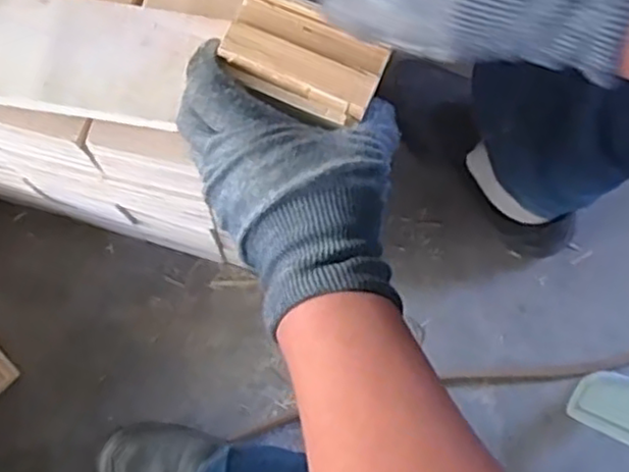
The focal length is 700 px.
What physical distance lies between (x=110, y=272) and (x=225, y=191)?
1.365 ft

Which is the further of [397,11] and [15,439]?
[15,439]

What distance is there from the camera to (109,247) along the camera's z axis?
77.9 cm

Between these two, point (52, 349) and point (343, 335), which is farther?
point (52, 349)

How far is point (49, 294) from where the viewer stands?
29.76 inches

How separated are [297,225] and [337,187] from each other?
31 millimetres

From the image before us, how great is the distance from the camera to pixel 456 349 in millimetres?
764

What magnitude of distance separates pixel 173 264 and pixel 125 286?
0.06m

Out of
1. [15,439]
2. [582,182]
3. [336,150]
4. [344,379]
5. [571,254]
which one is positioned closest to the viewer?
[344,379]

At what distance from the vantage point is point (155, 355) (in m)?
0.75

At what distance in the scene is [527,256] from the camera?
2.631 ft

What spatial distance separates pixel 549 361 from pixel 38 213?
59.6 cm

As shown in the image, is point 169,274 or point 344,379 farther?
point 169,274

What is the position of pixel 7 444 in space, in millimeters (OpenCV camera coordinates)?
(-324, 221, 719)

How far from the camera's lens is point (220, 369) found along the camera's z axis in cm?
77.0

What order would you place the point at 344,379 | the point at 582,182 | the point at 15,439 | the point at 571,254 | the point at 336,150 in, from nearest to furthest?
the point at 344,379 → the point at 336,150 → the point at 582,182 → the point at 15,439 → the point at 571,254

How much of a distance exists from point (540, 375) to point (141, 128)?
515 mm

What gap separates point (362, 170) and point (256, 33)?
0.10 meters

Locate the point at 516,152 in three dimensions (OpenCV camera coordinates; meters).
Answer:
(0.190, -0.079, 0.674)

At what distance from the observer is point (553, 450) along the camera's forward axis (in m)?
0.76

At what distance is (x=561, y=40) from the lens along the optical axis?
1.013ft

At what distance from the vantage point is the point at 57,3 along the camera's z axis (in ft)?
1.58

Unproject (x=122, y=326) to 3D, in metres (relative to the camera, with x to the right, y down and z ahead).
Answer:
(-0.210, 0.099, 0.752)
